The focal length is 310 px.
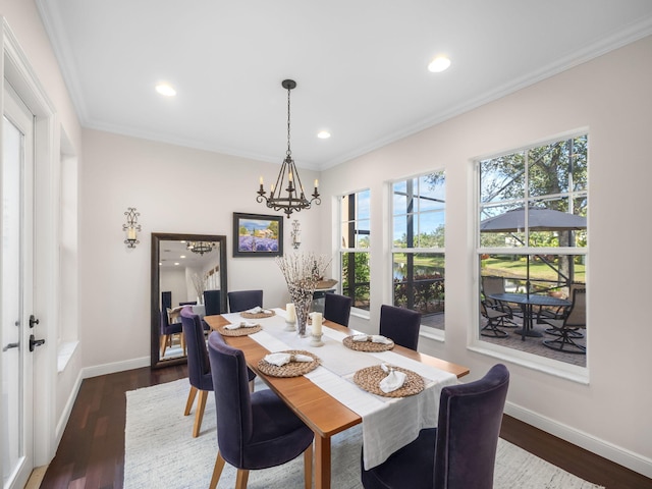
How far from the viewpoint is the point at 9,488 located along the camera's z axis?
1678mm

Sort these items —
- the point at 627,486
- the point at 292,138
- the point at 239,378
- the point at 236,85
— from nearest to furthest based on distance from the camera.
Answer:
1. the point at 239,378
2. the point at 627,486
3. the point at 236,85
4. the point at 292,138

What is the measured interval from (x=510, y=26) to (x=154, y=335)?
446 centimetres

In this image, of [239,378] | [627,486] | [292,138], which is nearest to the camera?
[239,378]

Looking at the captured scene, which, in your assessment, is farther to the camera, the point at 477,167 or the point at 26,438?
the point at 477,167

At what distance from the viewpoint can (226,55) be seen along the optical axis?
7.48ft

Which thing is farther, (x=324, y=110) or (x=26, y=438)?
(x=324, y=110)

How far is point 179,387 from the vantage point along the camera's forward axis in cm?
320

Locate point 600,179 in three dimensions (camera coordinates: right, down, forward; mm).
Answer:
(1933, -455, 2162)

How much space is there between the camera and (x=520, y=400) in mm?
2596

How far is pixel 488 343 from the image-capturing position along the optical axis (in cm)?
296

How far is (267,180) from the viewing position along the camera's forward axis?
4648 mm

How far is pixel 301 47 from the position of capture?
219 cm

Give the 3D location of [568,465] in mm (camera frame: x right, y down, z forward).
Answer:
(1627, 1477, 2057)

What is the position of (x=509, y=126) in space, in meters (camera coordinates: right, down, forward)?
(1.60, -1.03, 2.68)

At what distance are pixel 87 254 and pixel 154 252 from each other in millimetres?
653

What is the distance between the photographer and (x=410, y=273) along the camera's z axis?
3896 millimetres

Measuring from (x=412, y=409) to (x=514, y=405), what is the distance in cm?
170

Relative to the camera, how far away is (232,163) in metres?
4.38

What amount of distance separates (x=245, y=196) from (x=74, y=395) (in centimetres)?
291

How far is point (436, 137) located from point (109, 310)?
13.6 feet

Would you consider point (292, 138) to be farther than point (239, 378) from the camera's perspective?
Yes

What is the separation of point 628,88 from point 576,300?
5.11 feet
